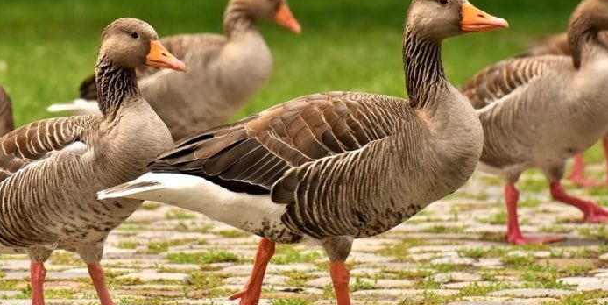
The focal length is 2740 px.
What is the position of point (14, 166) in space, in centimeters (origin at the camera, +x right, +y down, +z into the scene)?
(-152, 8, 1435)

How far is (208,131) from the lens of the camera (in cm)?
1399

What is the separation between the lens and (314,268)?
17814 mm

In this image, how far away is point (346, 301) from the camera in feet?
43.7

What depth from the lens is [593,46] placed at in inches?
802

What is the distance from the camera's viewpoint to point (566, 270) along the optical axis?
1746 cm

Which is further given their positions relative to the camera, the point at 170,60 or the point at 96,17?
the point at 96,17

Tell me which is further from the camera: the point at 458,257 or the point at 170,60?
the point at 458,257

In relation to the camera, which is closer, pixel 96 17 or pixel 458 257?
pixel 458 257

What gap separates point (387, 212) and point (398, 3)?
48.1 meters

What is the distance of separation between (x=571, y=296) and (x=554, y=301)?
0.79 feet

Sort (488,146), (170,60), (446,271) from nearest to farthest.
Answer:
(170,60) < (446,271) < (488,146)

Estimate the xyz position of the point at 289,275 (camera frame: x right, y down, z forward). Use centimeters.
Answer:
(-9, 78, 1733)

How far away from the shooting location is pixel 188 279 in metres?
17.0

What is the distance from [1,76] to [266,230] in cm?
2404

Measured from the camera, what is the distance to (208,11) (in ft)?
190

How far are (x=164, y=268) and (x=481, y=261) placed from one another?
2149mm

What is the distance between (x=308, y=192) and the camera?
1328 cm

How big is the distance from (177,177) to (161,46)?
4.31 feet

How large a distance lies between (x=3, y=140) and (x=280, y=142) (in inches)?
77.1

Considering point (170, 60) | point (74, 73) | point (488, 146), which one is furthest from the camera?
point (74, 73)

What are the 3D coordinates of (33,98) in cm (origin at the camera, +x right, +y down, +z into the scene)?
(-329, -66, 3320)

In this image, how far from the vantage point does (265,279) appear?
17028mm
